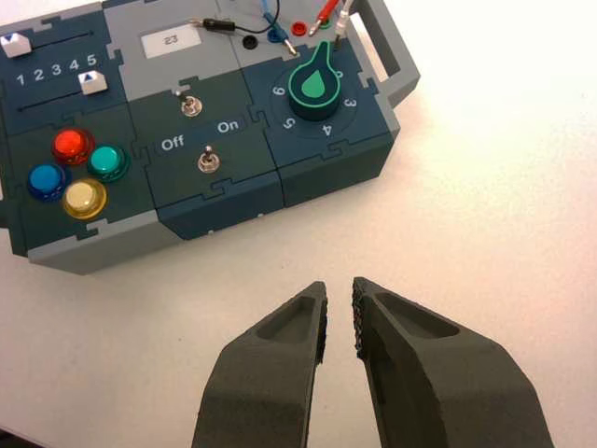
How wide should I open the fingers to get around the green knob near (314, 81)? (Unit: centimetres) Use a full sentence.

A grasp on the green knob near (314, 81) requires a jaw opening of about 4.1cm.

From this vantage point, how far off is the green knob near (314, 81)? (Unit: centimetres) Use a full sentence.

The green knob near (314, 81) sits 31.8cm from the camera.

